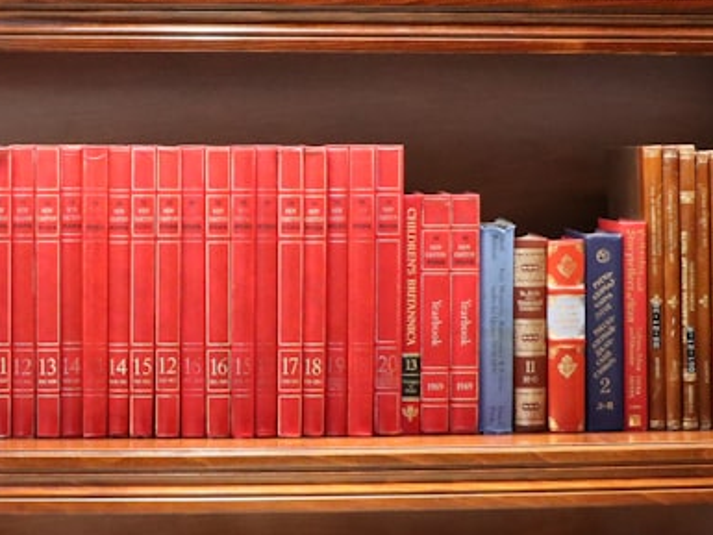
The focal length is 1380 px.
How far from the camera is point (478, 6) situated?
1476 mm

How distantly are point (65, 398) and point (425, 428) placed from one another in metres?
0.40

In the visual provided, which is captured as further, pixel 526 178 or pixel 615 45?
pixel 526 178

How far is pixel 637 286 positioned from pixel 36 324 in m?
0.67

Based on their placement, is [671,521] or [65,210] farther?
[671,521]

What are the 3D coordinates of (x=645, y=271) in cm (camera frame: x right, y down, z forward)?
(32, 0, 158)

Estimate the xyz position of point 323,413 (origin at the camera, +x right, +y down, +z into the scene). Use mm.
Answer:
(-37, 159, 1511)

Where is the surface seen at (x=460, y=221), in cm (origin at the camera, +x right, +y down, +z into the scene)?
(11, -5, 154)

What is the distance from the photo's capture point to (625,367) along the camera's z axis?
5.22 feet

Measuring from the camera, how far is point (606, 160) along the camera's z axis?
1.79 meters

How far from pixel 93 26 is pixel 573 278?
1.95 ft

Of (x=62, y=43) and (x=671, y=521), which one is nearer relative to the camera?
(x=62, y=43)

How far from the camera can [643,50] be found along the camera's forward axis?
1.51 meters

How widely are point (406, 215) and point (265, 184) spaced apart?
159 millimetres

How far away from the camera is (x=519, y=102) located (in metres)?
1.82

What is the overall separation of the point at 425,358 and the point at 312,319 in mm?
137

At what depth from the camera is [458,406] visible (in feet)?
5.08

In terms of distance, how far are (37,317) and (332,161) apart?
1.18 ft

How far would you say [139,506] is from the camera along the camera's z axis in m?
1.44

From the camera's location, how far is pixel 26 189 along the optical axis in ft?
4.73

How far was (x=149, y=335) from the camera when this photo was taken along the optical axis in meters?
1.47
